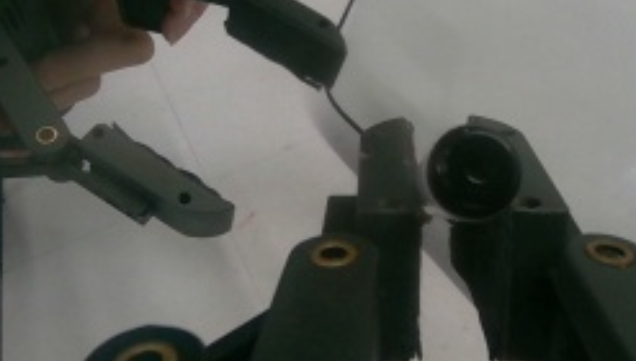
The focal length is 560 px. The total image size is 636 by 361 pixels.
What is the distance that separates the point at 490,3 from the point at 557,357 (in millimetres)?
189

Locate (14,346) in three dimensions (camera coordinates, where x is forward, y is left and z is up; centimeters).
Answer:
(27.2, 13.3, -7.3)

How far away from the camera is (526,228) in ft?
0.244

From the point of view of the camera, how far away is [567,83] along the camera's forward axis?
0.197m

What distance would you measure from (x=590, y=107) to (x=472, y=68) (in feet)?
0.194

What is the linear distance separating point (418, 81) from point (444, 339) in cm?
11.5

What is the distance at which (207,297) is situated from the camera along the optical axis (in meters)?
0.267

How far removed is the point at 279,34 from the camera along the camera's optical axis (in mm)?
177

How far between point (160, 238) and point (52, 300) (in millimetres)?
54

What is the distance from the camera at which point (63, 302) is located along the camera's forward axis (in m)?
0.283

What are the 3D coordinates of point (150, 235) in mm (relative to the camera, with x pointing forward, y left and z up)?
(304, 85, -28)

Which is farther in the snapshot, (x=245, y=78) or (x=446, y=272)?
(x=245, y=78)

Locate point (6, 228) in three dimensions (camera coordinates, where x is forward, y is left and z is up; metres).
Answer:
(0.330, 0.168, -0.025)

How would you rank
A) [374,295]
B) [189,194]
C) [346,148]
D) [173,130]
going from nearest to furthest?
[374,295] < [189,194] < [346,148] < [173,130]

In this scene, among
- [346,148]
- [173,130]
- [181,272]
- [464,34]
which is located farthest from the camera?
[173,130]

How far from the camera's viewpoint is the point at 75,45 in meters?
0.200

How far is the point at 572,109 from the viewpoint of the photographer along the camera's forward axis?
0.635 ft

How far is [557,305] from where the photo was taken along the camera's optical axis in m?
0.076

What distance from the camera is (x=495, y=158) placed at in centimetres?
7.4

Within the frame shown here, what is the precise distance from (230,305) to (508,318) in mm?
197

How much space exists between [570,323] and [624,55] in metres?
0.144

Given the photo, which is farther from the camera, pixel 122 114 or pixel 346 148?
pixel 122 114

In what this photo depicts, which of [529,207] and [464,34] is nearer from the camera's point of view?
[529,207]
